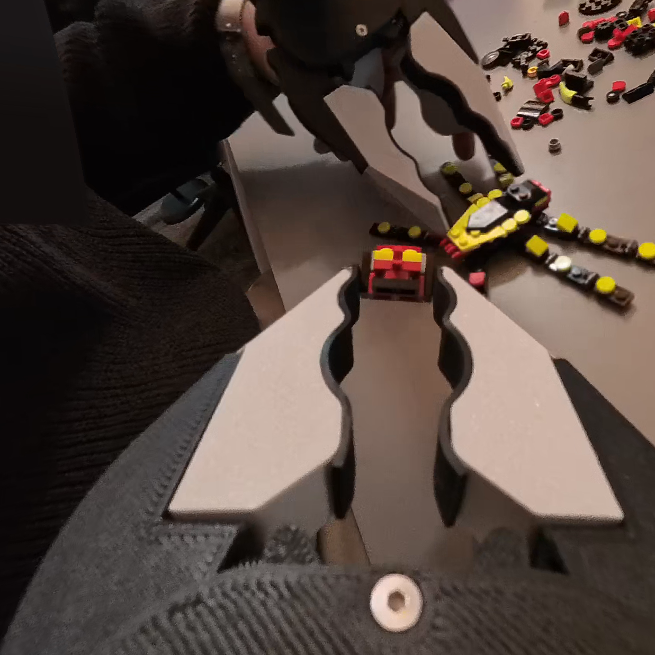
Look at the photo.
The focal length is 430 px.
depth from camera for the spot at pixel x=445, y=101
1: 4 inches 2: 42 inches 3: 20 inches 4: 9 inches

4: 9 inches

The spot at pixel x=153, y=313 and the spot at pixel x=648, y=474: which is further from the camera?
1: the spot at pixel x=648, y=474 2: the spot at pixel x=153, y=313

2: the spot at pixel x=153, y=313

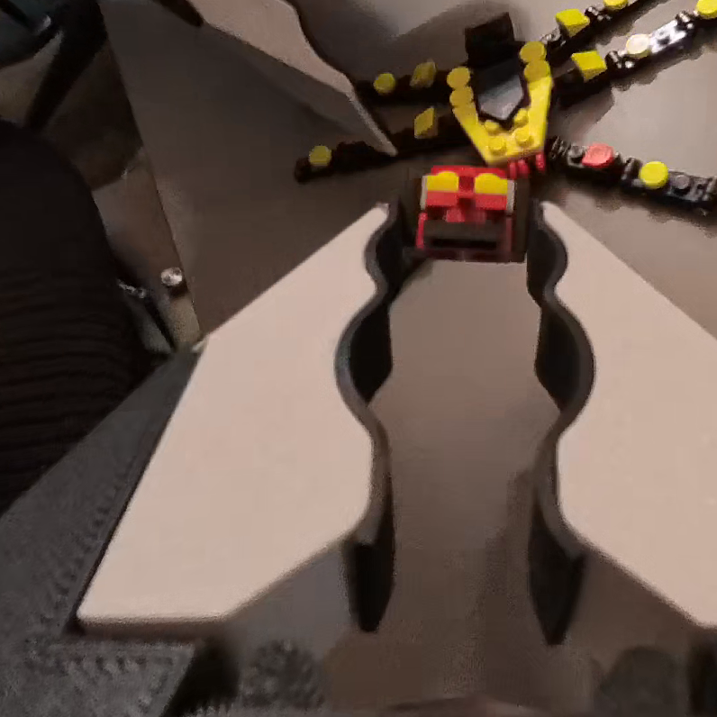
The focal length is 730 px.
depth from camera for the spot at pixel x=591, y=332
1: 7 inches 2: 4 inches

2: 4 inches

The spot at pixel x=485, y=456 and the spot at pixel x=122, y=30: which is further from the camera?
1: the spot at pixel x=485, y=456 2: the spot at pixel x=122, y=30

2: the spot at pixel x=122, y=30

